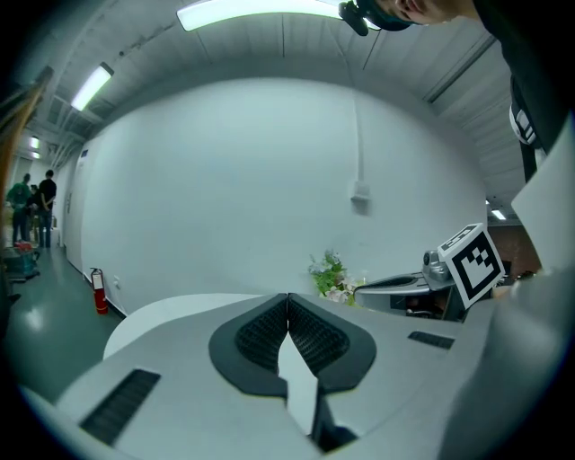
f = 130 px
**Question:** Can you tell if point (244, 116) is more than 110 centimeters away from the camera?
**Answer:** No

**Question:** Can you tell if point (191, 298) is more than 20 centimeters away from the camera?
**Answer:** Yes

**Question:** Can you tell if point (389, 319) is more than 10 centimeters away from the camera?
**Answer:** No

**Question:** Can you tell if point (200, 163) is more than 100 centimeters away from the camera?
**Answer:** No

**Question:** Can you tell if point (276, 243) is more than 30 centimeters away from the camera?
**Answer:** Yes

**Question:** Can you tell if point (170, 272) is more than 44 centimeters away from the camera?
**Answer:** Yes

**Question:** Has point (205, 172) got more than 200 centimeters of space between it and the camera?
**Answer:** No

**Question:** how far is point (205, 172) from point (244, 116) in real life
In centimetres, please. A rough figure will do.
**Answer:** The distance is about 44 centimeters.

